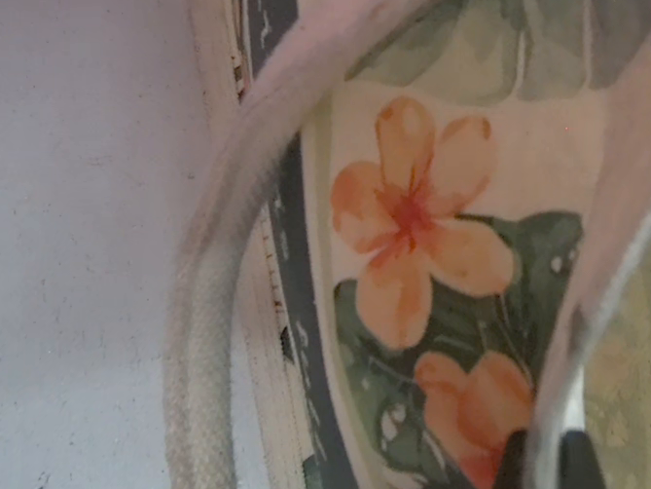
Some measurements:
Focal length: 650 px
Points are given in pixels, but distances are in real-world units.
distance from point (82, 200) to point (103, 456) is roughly 84 millimeters
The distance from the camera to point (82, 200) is 277 millimeters.
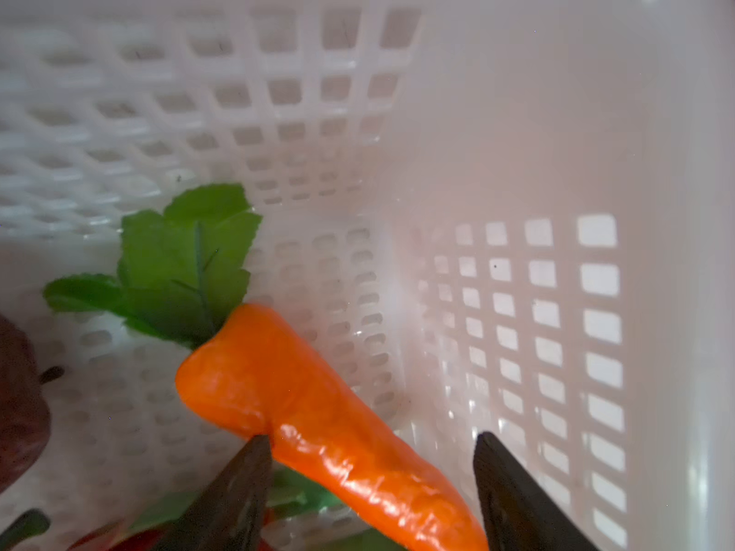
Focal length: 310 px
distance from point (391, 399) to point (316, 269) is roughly 79 millimeters
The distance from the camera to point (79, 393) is 138 millimeters.
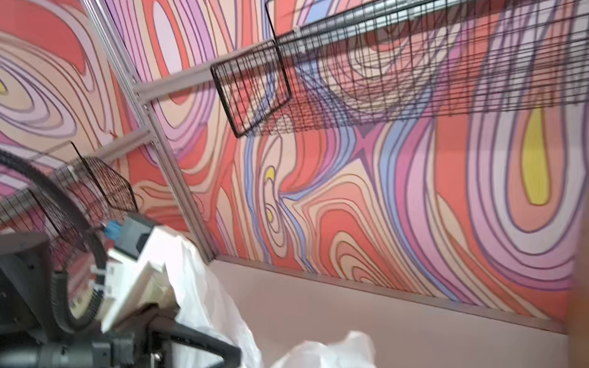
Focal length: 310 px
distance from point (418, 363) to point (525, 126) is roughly 343 millimeters
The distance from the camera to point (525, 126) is 435 millimeters.
